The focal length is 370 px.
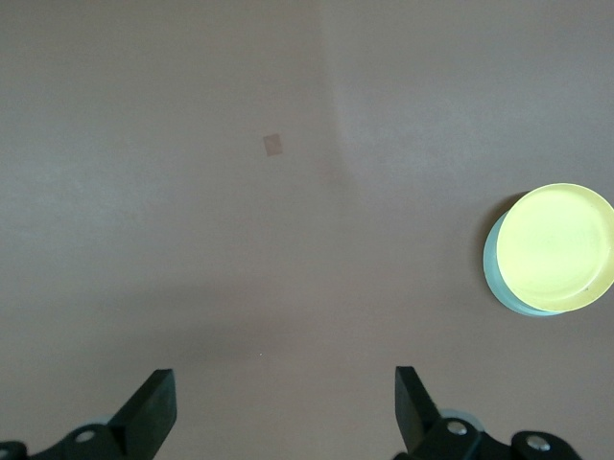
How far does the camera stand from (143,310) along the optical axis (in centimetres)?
56.8

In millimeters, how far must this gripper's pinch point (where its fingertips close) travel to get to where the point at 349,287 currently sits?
408

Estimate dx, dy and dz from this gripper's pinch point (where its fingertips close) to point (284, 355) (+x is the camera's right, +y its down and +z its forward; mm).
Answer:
(-29, 124, 409)

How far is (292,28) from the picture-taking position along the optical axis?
538 mm

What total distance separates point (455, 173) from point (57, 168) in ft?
1.958

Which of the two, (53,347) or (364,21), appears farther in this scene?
(53,347)

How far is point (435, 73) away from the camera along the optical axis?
1.783 ft

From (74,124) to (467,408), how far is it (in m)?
0.742

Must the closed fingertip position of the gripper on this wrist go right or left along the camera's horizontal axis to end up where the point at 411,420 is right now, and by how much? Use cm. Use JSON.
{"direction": "right", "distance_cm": 4.4}

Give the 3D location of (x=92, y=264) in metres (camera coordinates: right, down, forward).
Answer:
(-0.332, 0.046, 0.563)

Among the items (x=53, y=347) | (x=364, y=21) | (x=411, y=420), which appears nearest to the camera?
(x=411, y=420)

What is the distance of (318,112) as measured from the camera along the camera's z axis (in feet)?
1.797

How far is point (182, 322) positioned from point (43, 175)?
0.304 m

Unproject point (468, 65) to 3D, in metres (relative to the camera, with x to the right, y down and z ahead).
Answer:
(0.233, -0.248, 0.543)

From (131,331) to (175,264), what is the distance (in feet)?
0.413

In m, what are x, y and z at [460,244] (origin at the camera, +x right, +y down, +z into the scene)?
(0.229, 0.016, 0.562)

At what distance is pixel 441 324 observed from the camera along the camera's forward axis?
57.0 cm

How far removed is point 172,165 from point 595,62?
0.642m

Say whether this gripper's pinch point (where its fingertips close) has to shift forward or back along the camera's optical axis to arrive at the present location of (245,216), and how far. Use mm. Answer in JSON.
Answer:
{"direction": "forward", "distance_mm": 394}

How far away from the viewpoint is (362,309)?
0.568 metres

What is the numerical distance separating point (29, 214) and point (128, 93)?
0.778 feet

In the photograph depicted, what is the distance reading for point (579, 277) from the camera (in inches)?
21.62

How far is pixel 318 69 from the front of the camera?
54.3cm

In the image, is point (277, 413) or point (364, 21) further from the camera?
point (277, 413)

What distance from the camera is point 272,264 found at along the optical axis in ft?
1.847

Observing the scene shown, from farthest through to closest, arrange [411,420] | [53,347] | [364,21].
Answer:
[53,347] > [364,21] > [411,420]

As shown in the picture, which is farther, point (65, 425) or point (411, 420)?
point (65, 425)
